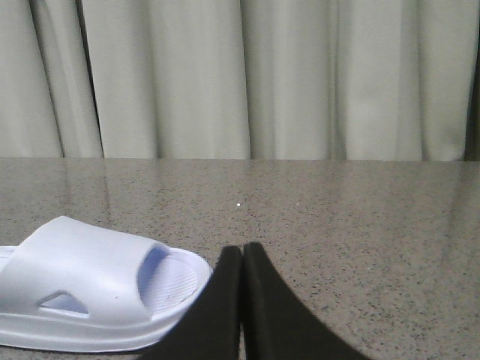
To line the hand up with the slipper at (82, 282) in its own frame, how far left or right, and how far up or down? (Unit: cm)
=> 9.8 centimeters left; 7.4 centimeters down
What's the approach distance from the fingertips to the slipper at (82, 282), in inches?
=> 3.7 inches
